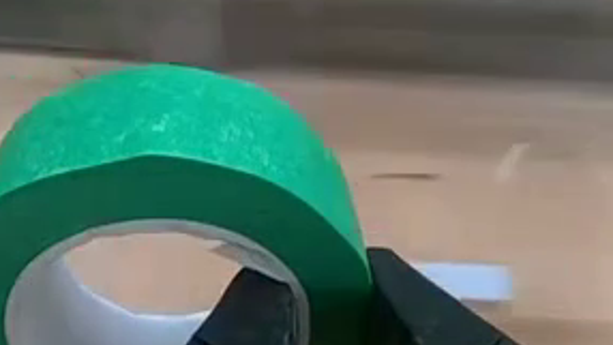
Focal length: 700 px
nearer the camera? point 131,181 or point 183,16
point 131,181
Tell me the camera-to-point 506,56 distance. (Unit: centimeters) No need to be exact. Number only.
20
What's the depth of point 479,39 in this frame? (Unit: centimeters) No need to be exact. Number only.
20
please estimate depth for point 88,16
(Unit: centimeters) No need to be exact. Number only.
20
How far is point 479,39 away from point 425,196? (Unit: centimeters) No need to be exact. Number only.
5
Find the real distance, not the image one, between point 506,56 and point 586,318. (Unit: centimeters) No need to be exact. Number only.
7
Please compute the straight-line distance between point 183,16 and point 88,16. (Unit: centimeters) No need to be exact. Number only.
3
